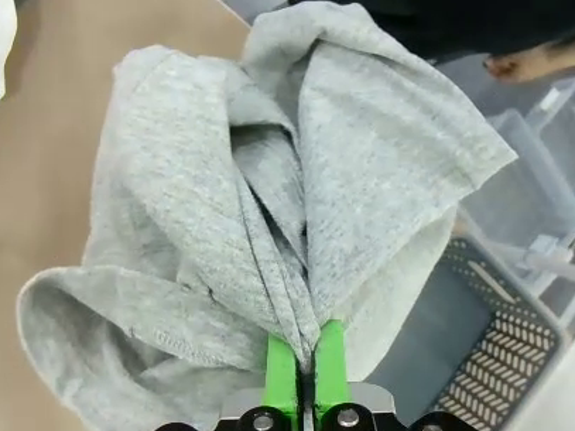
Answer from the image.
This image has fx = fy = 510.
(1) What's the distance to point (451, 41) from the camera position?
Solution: 69.9 centimetres
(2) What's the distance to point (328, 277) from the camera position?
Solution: 14.1 centimetres
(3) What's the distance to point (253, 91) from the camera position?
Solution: 16.8 centimetres
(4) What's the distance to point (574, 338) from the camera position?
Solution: 174.2 centimetres
